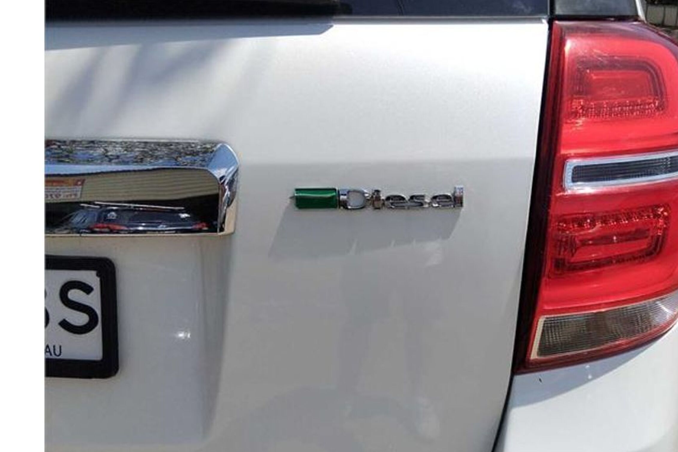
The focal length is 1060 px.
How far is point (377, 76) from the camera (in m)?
1.233
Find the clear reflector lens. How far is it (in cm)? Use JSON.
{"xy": [609, 326], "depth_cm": 131.6}
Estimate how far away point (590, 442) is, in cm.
131.5
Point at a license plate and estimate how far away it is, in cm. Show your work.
Position in the image: (80, 318)
Endpoints: (77, 257), (83, 376)
Apparent span = √((83 − 77)² + (376 − 257)²) = 119 px
Physical span ≈ 14.2 cm
Depth = focal length × physical span ÷ apparent span = 1060 × 14.2 ÷ 119 = 126.5 cm
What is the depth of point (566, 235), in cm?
126.9
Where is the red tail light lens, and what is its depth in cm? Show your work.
Position in the image: (612, 193)
Endpoints: (592, 358), (632, 25)
Apparent span = √((632 − 592)² + (358 − 25)²) = 335 px
Physical span ≈ 40.7 cm
Depth = focal length × physical span ÷ apparent span = 1060 × 40.7 ÷ 335 = 128.8 cm
